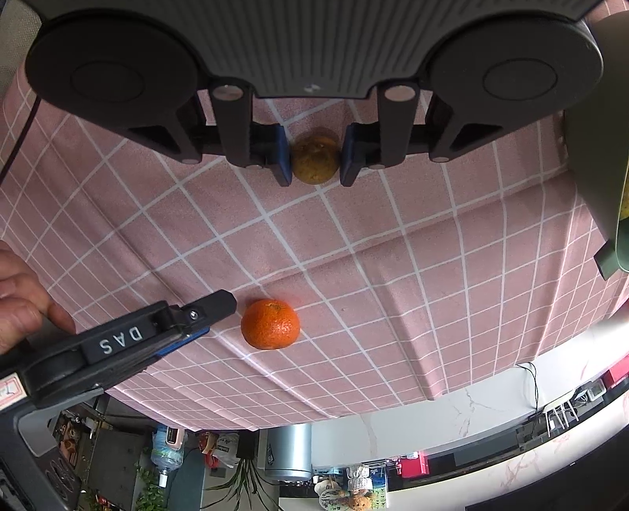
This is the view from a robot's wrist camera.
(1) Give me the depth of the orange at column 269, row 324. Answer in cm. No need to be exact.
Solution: 21 cm
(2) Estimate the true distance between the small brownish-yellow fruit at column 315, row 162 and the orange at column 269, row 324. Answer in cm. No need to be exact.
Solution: 13 cm
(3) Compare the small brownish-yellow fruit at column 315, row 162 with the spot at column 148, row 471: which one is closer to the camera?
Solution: The small brownish-yellow fruit at column 315, row 162
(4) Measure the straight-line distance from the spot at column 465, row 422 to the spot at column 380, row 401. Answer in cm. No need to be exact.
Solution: 118 cm
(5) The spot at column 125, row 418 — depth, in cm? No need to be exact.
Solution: 203 cm
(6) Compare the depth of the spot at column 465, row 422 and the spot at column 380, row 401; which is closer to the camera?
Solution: The spot at column 380, row 401
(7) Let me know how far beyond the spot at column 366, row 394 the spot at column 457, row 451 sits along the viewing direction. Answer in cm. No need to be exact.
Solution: 87 cm
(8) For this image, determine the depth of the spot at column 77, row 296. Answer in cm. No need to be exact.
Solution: 25 cm
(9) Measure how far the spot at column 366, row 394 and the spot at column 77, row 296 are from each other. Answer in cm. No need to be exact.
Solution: 39 cm
